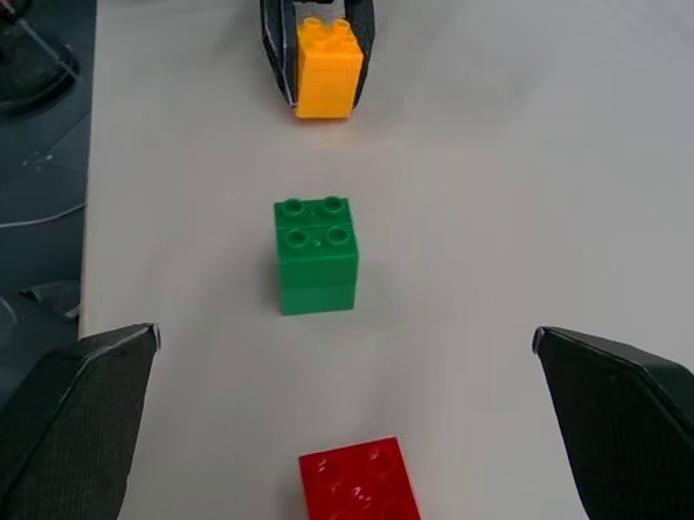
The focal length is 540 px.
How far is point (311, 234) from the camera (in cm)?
19.9
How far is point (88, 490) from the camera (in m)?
0.070
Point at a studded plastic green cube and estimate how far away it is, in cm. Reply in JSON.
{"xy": [316, 248], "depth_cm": 19.6}
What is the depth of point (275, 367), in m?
0.214
